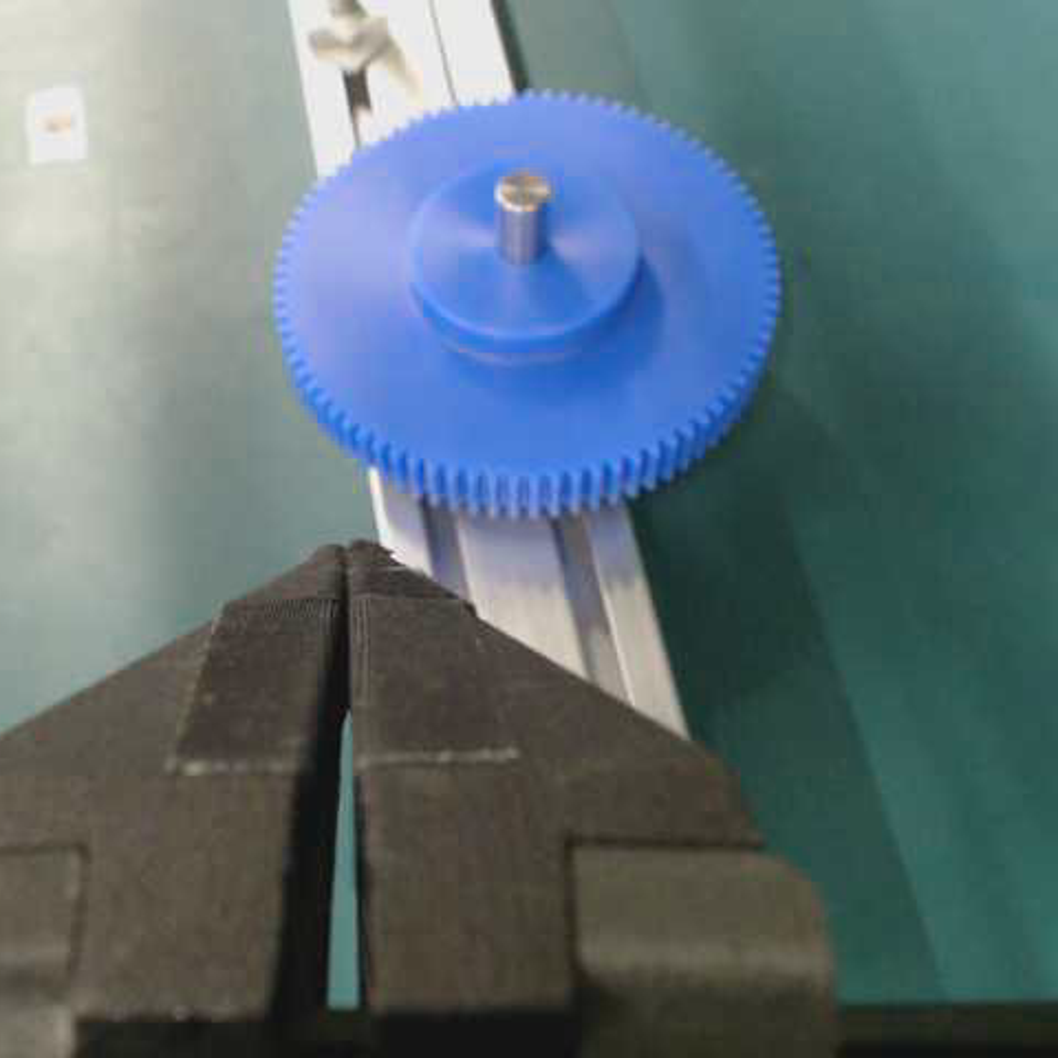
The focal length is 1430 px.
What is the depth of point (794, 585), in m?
0.352
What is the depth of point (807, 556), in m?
0.355
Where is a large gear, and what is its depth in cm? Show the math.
Position in the image: (556, 384)
Opposite edges: (286, 356), (777, 258)
Span in the image = √((777 - 286)² + (356 - 258)²) = 501 px
True span ≈ 11.4 cm
Distance = focal length · true span / span in the image = 1430 · 11.4 / 501 = 32.5 cm
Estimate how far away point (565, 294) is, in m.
0.315
